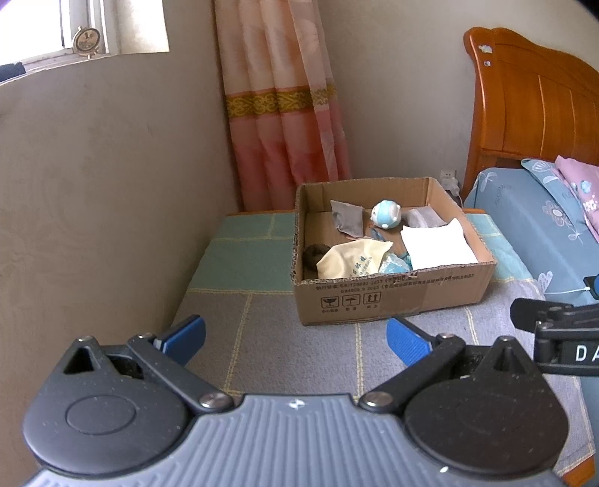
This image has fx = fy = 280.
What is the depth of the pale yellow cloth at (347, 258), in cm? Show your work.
Physical span ≈ 9.4 cm
Edge pixels: (317, 263), (384, 254)
Apparent span = √((384 − 317)² + (263 − 254)²) = 68 px
Distance from the camera = focal length × physical span / apparent span = 280 × 9.4 / 68 = 38.7 cm
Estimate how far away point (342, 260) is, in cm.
36.7
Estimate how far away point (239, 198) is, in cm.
82.8
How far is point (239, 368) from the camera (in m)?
0.306
